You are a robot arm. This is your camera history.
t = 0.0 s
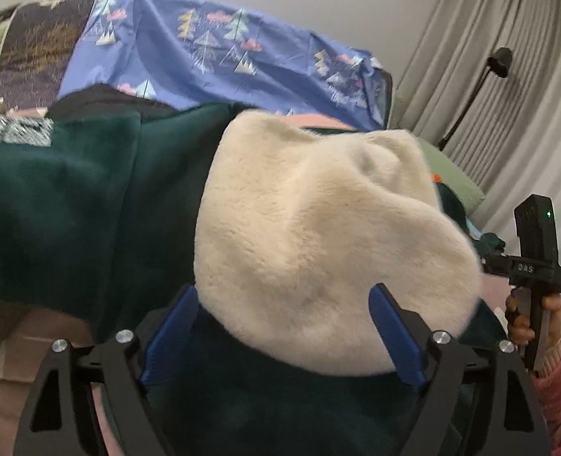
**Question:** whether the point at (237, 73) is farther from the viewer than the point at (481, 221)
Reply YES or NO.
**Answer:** NO

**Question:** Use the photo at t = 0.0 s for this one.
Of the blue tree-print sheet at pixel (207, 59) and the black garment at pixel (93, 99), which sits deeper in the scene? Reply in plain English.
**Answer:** Depth comparison of the blue tree-print sheet at pixel (207, 59) and the black garment at pixel (93, 99): the farther is the blue tree-print sheet.

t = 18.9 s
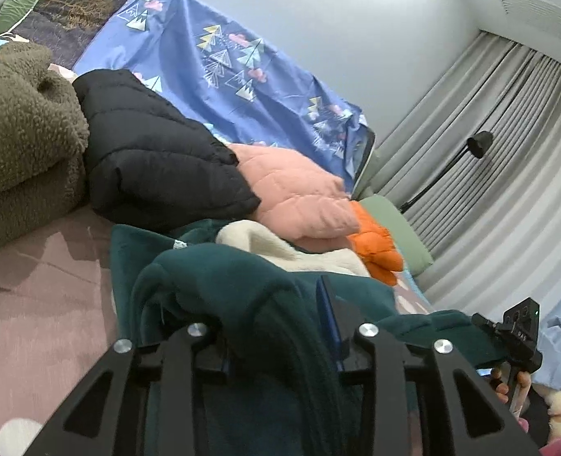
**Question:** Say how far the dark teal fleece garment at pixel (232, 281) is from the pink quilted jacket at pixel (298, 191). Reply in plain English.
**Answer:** Between the dark teal fleece garment at pixel (232, 281) and the pink quilted jacket at pixel (298, 191), the distance is 32.7 cm.

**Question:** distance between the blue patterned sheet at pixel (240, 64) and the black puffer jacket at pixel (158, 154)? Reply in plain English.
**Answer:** The estimated distance from the black puffer jacket at pixel (158, 154) to the blue patterned sheet at pixel (240, 64) is 90.5 cm.

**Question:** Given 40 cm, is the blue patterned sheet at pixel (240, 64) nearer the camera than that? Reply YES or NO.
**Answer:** NO

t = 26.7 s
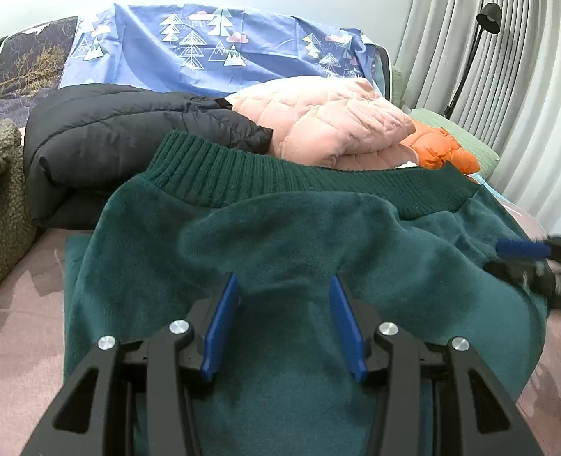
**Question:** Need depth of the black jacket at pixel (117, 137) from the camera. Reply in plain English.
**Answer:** The z-distance from the camera to the black jacket at pixel (117, 137) is 15.8 cm.

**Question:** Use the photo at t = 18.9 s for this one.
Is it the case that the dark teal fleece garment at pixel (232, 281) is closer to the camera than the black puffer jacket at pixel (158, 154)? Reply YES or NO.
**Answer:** YES

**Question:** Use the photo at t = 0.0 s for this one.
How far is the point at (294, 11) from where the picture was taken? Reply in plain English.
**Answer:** As far as I can tell, the point at (294, 11) is 92.4 cm from the camera.

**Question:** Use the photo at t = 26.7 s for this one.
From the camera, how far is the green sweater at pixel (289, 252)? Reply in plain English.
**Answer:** The green sweater at pixel (289, 252) lies at roughly 14.4 cm from the camera.

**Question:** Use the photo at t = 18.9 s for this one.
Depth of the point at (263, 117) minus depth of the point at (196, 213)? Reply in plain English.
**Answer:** Seen from the camera, the point at (263, 117) lies further off than the point at (196, 213) by about 77.0 cm.

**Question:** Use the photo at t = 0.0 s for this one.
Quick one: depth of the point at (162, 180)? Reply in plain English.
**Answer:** The z-distance from the camera to the point at (162, 180) is 19.4 cm.

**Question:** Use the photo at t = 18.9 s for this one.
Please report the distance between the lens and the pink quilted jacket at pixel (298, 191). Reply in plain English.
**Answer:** The distance between the lens and the pink quilted jacket at pixel (298, 191) is 41.0 cm.

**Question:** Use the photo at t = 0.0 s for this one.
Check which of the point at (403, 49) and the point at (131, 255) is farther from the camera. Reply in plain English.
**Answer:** Out of the point at (403, 49) and the point at (131, 255), the one further from the camera is the point at (403, 49).

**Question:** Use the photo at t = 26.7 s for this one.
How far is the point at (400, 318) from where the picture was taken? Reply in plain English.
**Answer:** The distance from the camera to the point at (400, 318) is 12.3 cm.

